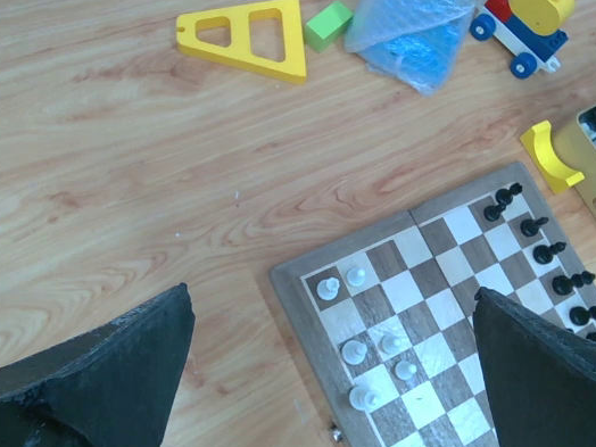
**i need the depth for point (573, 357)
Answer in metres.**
The camera is 0.088 metres from point (573, 357).

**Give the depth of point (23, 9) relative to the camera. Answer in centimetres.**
The camera is 49.1 centimetres from point (23, 9).

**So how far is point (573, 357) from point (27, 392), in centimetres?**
About 9.3 centimetres.

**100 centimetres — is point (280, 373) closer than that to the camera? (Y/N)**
Y.

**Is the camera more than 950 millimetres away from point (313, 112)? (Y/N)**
N.

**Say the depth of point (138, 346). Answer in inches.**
It's roughly 4.3 inches from the lens.

